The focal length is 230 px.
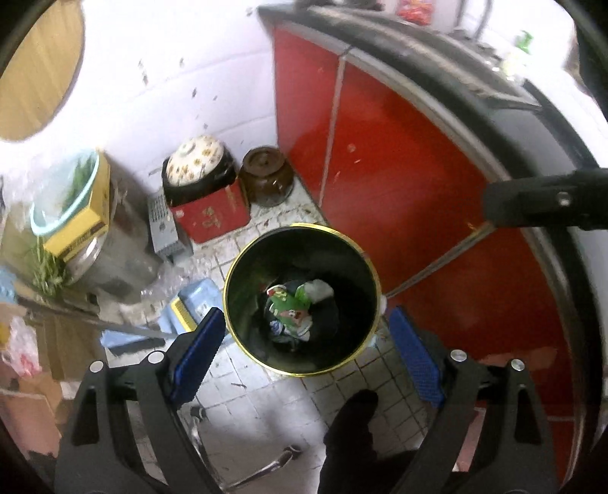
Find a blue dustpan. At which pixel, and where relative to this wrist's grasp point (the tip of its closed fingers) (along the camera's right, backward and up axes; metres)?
(190,304), offset (-0.423, -0.645, -0.181)

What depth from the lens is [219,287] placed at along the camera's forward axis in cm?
83.4

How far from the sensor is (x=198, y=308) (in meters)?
0.77

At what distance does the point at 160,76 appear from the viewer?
1.533ft

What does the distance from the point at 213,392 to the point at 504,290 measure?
2.884ft

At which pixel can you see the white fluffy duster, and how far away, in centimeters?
(319, 291), 53.1 centimeters

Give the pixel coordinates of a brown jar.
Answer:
(268, 179)

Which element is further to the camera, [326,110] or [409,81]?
[326,110]

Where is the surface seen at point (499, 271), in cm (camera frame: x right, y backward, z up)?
(28.1, -24.9, -3.6)

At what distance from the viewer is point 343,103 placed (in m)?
0.42

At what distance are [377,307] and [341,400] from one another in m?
0.56

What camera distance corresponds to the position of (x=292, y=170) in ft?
2.99

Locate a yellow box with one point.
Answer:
[87,228]

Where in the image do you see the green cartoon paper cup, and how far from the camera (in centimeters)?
(289,308), 49.7 centimeters

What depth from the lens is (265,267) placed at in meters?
0.47

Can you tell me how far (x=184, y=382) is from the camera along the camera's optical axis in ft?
0.21

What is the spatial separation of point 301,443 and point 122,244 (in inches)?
36.13

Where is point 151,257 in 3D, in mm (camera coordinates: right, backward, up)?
(-586, -758, -44)

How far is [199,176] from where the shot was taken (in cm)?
65.6

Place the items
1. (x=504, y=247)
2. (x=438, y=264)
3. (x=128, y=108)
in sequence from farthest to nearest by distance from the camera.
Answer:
(x=128, y=108) → (x=438, y=264) → (x=504, y=247)

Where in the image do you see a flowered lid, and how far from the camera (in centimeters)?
(195,162), 64.9 centimeters

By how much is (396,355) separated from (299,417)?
16.26 inches

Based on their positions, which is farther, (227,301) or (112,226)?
(112,226)
